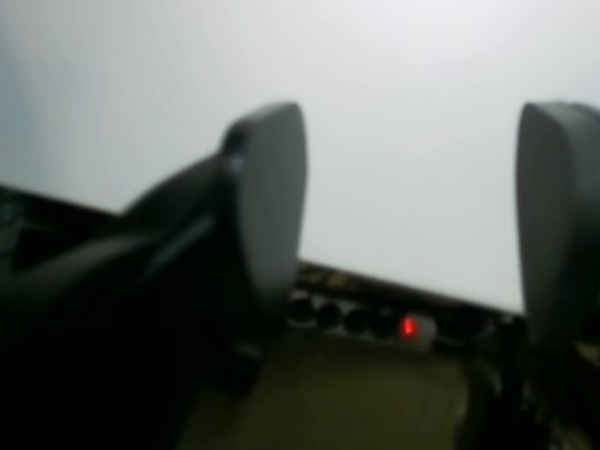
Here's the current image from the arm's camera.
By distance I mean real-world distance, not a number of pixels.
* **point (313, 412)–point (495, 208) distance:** 833 millimeters
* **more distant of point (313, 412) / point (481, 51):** point (313, 412)
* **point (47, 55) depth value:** 202 millimeters
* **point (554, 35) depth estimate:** 177 millimeters
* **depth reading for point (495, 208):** 181 millimeters
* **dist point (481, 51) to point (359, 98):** 44 millimeters
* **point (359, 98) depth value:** 187 millimeters
